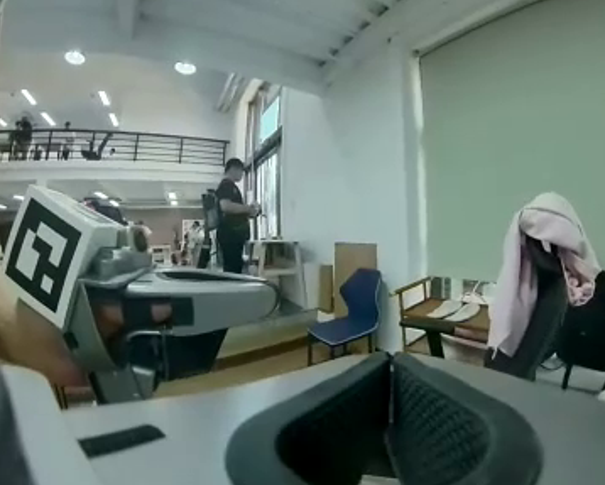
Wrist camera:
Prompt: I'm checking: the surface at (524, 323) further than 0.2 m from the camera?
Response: Yes.

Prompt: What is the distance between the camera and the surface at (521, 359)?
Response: 0.41 m.

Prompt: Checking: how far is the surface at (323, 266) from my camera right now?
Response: 2.80 m.

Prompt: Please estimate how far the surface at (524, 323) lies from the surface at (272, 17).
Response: 2.76 m.

